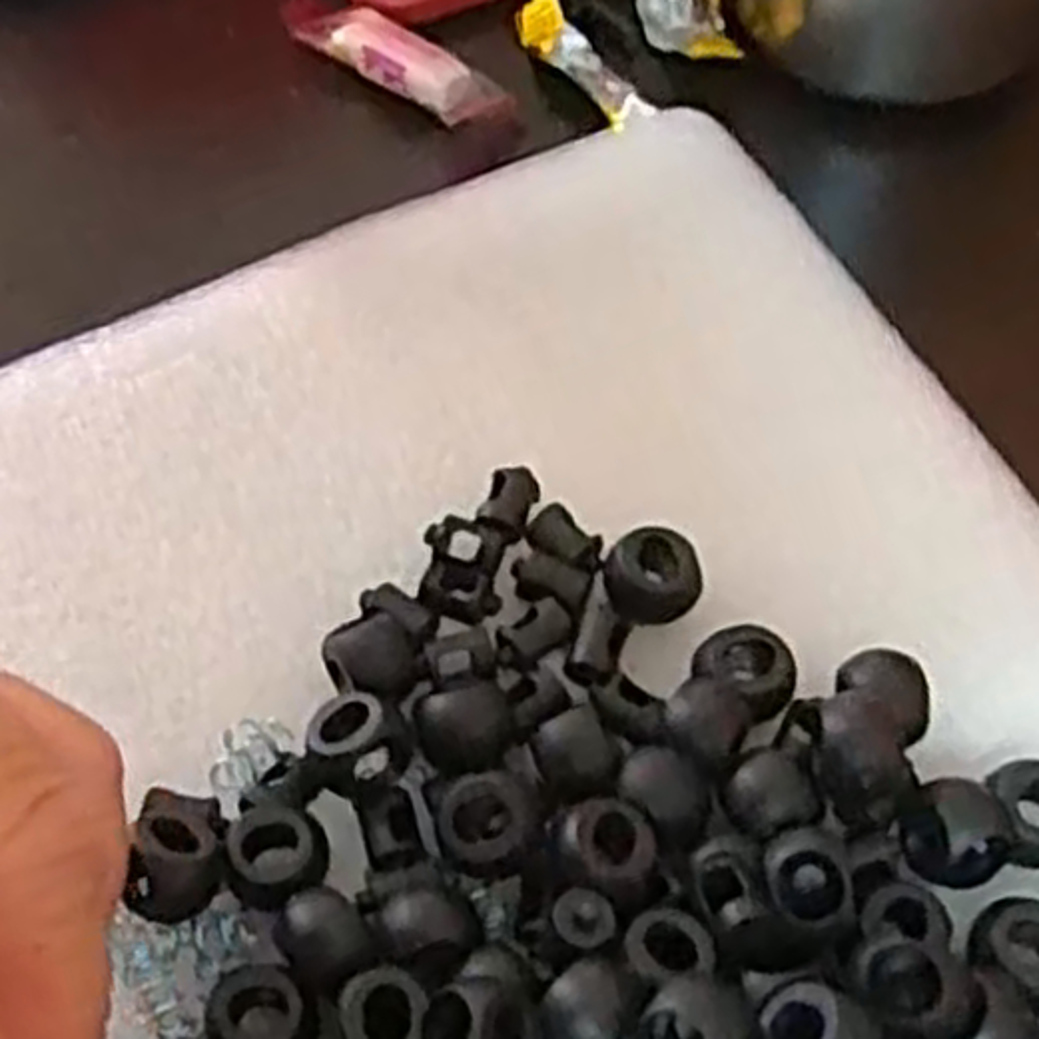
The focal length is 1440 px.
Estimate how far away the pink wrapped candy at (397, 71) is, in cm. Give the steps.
Opposite edges: (294, 0), (495, 116)
Physical size: about 5.6 cm
Size in the image = sqrt((495 - 294)^2 + (116 - 0)^2) = 232 px
Depth = focal length * physical size / size in the image = 1440 * 5.6 / 232 = 34.8 cm
